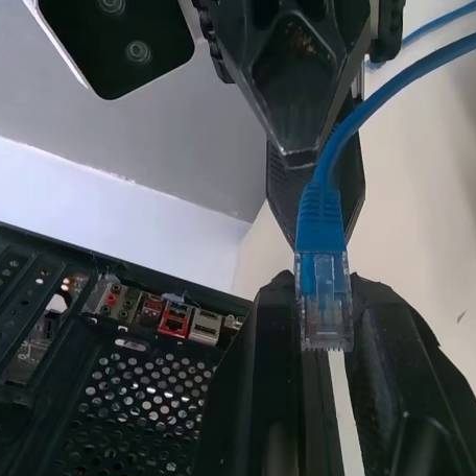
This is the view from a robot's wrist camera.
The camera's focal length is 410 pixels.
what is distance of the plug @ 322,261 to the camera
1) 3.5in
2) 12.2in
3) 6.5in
1) 3.5in

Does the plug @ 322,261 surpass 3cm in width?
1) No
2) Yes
1) No

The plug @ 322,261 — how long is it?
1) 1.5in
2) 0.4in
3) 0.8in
1) 1.5in

